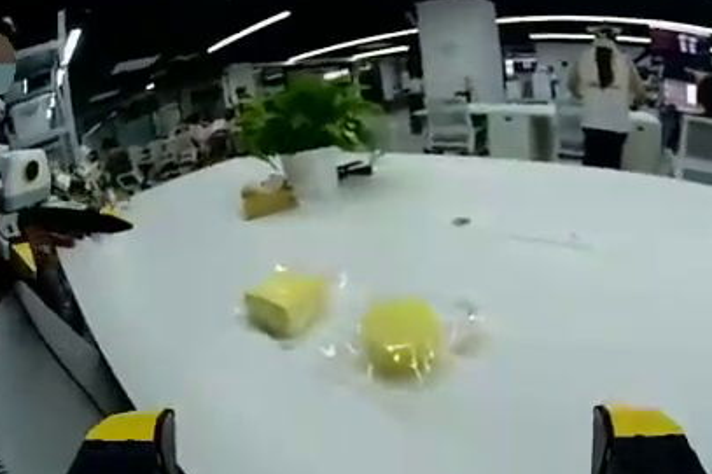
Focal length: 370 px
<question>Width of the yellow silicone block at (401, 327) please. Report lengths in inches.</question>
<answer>2.9 inches, roughly.</answer>
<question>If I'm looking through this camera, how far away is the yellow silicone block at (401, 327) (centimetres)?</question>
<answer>It's 34.9 centimetres away.</answer>
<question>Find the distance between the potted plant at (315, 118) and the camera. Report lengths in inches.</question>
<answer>Maybe 33.3 inches.</answer>
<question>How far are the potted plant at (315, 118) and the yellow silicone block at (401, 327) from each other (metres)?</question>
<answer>About 0.658 metres, straight-line.</answer>
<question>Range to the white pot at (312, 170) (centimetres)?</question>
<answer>I'd say 90.0 centimetres.</answer>
